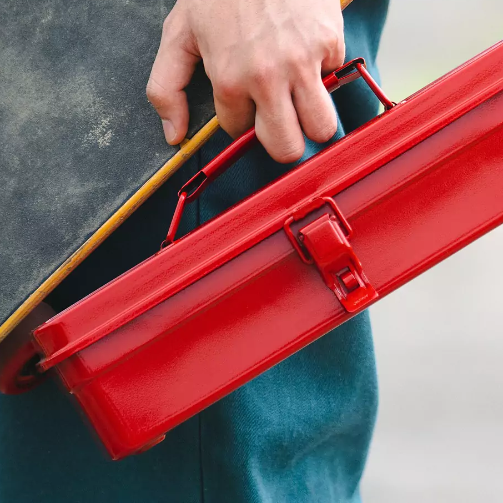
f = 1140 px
The physical length of the toolbox handle located at (251,139) comes to roughly 134 millimeters.
The distance separating the toolbox latch located at (334,258) and the skateboard wheel located at (18,356) is roughly 176 millimeters.
The camera depth at the toolbox handle located at (251,139) is 561 millimeters.
The camera is separated from the toolbox latch by 550 millimeters.
